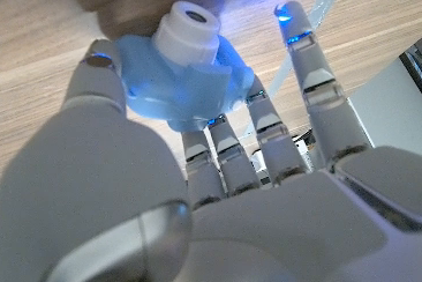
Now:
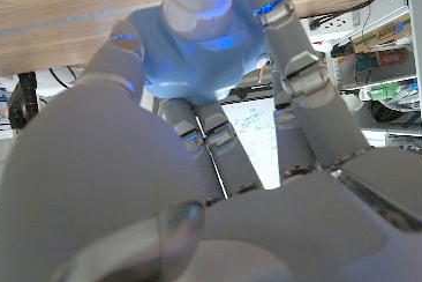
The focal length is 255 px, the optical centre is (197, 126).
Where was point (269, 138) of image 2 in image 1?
hidden
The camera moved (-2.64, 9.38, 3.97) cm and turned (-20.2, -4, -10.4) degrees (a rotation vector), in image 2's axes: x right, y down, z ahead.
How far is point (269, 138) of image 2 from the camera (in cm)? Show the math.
Match in image 1: hidden, so can't triangulate
Depth ≈ 218.4 cm
